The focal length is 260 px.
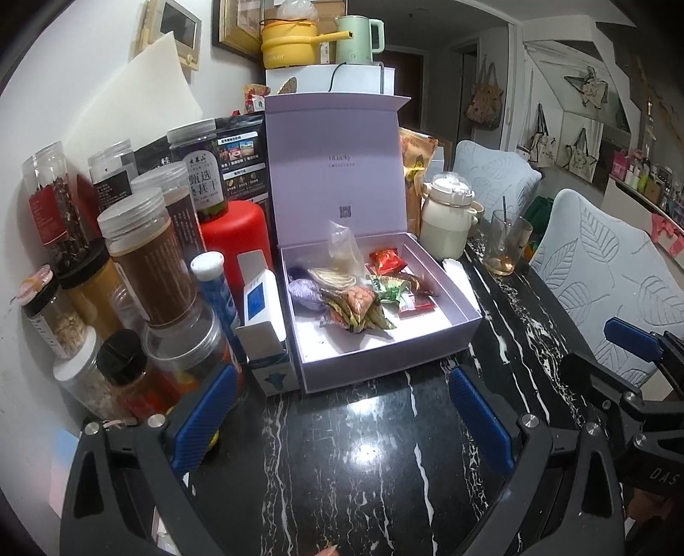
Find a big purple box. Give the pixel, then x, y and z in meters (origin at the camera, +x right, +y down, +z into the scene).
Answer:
[376, 351], at (0.037, 0.063, 0.261)

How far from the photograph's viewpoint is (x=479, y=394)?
0.270 ft

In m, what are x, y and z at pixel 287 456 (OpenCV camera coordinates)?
(-0.053, 0.166, 0.220)

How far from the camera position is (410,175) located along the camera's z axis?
0.42 m

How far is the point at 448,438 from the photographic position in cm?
23.1

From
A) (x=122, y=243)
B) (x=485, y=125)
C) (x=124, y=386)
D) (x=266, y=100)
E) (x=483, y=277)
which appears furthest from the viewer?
(x=485, y=125)

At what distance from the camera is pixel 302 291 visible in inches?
13.78

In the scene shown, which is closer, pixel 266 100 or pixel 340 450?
pixel 340 450

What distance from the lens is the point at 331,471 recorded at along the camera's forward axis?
8.27 inches

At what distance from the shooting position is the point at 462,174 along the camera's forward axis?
0.82m

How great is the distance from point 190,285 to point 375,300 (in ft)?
0.69

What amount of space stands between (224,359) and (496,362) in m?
0.33

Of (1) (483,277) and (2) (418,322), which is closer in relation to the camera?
(2) (418,322)

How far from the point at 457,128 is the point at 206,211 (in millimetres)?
3300

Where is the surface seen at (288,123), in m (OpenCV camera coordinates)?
(-0.081, -0.258, 0.343)

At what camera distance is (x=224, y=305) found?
245mm

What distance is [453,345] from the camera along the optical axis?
30.4 centimetres

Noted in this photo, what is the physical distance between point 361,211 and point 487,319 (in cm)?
26.7
